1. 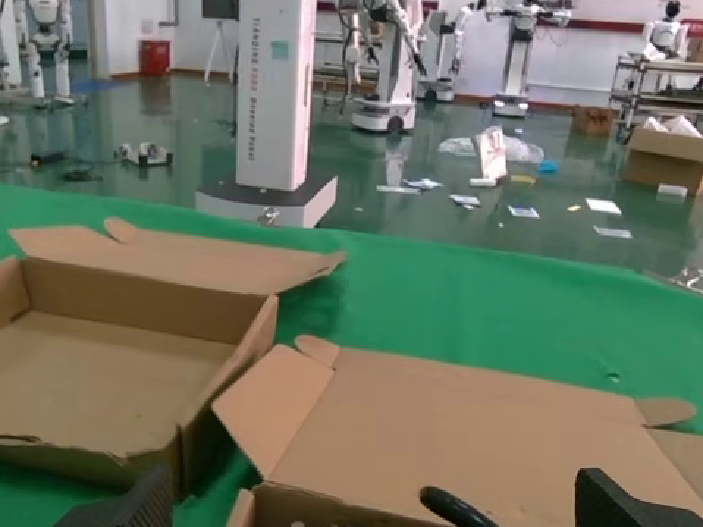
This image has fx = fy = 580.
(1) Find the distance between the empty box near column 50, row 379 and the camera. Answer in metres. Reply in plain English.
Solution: Depth: 0.43 m.
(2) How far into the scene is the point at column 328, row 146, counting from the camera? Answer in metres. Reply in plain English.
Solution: The depth is 4.71 m.
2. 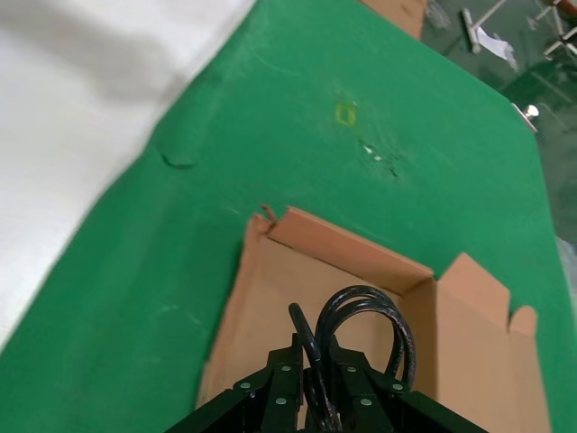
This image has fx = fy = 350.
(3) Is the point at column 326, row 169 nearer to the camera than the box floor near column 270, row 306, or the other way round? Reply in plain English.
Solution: Looks like the box floor near column 270, row 306.
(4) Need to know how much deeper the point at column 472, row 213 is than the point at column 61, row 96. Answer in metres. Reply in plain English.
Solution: The gap is 0.20 m.
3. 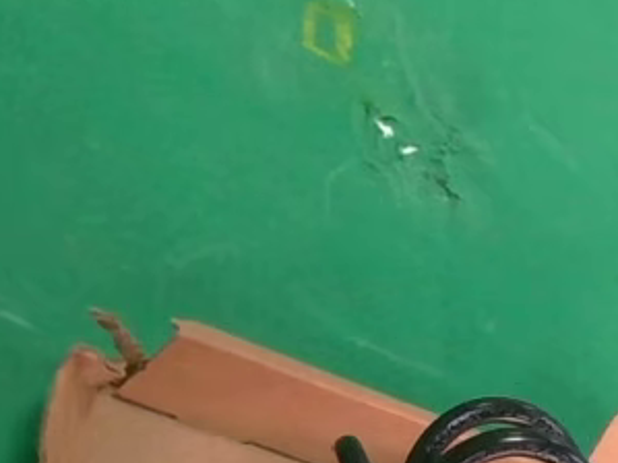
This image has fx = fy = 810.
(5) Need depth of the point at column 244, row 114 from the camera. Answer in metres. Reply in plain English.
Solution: It's roughly 0.39 m from the lens.
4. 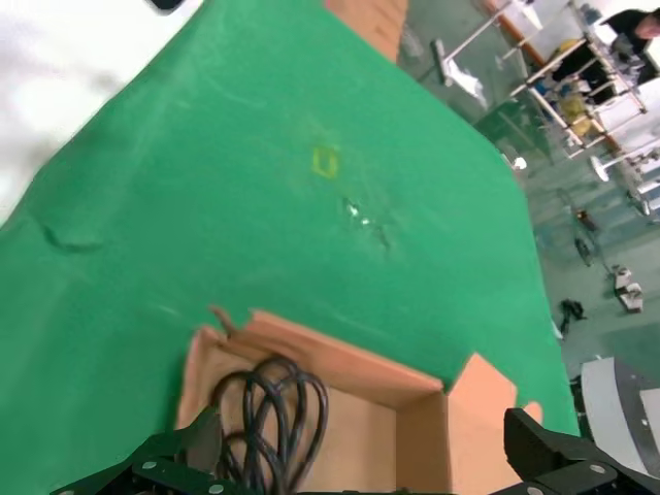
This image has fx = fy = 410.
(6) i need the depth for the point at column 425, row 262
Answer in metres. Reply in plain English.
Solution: It's 0.48 m away.
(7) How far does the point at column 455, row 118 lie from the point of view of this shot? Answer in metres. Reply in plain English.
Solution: Approximately 0.71 m.
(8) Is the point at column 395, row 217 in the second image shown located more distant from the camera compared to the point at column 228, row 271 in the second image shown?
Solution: yes
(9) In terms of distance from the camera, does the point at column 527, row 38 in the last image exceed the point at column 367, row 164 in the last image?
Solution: yes
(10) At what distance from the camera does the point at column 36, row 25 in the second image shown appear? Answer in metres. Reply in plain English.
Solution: It's roughly 0.36 m from the lens.
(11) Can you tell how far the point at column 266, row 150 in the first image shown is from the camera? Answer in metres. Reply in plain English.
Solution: Its depth is about 2.59 m.
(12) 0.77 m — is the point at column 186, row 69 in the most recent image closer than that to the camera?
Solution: yes
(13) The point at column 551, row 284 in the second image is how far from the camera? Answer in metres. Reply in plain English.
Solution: Somewhere near 0.54 m.
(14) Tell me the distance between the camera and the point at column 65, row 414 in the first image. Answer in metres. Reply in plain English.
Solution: 0.40 m or so.
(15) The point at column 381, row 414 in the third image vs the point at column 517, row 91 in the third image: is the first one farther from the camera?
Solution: no
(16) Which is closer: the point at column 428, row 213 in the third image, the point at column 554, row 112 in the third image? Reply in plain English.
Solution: It's the point at column 428, row 213 in the third image.
